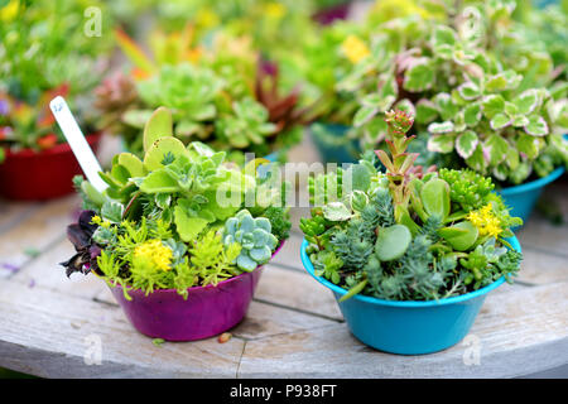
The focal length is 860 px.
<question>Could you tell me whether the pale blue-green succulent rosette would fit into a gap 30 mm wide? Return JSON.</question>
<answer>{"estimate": false}</answer>
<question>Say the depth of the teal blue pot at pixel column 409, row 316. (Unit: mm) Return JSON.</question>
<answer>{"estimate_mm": 761}</answer>
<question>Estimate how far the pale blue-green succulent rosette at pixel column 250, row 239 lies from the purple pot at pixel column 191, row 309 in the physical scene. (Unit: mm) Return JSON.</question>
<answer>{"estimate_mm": 90}</answer>
